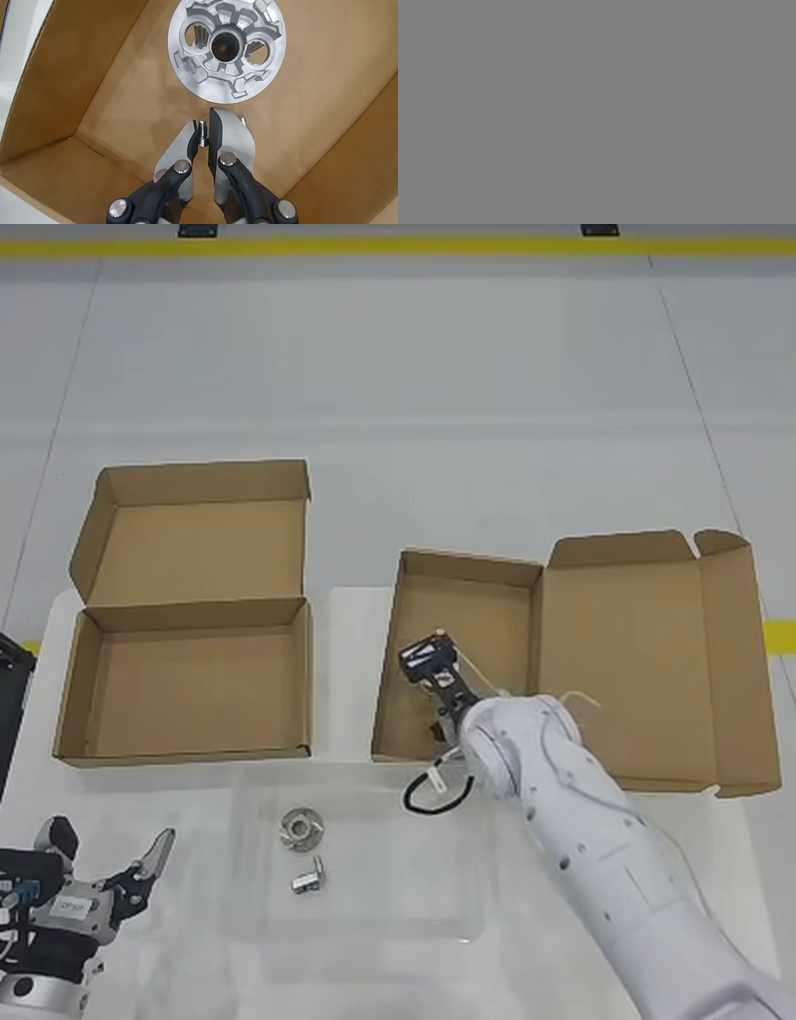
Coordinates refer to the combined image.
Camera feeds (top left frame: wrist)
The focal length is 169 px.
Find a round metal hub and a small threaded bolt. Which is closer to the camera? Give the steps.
Round metal hub: at (226, 39), depth ≈ 7.9 cm
Small threaded bolt: at (202, 132), depth ≈ 12.2 cm
Comparison: 7.9 < 12.2
Closer to the camera: round metal hub
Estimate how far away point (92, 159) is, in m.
0.148
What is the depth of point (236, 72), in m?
0.085
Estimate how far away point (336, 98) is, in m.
0.147
